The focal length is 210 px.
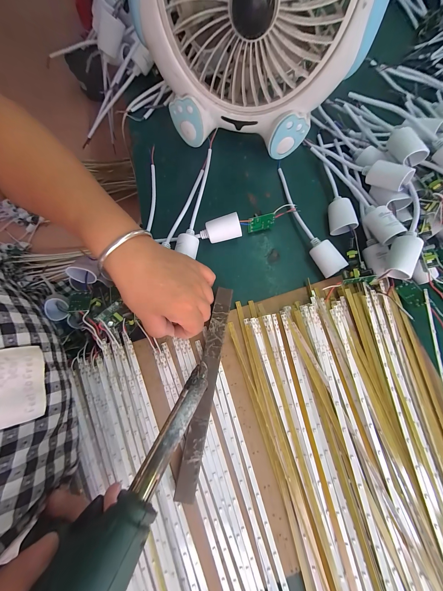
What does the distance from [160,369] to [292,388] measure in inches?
5.96

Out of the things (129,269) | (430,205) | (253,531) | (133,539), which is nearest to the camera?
(133,539)

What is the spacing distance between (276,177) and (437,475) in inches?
16.27

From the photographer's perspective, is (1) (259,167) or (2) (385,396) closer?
(2) (385,396)

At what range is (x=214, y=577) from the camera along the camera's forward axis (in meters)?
0.20

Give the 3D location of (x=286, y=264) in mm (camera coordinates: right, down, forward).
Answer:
(90, -43, 290)

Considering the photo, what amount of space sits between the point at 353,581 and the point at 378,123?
0.54 m

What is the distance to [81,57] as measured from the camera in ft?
3.81

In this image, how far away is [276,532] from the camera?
21.2 centimetres

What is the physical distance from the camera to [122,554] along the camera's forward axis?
113mm

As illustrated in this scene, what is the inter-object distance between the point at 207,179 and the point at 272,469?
0.38m

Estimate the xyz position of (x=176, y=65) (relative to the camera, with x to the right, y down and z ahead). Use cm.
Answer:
(-5.2, -26.7, 24.3)

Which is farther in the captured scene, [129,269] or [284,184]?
[284,184]

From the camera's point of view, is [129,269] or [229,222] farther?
[229,222]

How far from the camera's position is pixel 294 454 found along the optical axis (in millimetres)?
221

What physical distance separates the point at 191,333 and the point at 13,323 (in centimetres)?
15.0

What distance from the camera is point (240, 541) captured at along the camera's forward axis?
0.676 ft

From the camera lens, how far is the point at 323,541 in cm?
20.2

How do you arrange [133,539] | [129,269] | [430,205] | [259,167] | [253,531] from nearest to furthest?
1. [133,539]
2. [129,269]
3. [253,531]
4. [430,205]
5. [259,167]

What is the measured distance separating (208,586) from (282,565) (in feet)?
0.24

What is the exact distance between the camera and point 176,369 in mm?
246

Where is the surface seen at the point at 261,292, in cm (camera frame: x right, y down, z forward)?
(5.3, -0.4, 27.6)

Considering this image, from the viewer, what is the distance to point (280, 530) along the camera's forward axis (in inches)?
8.41
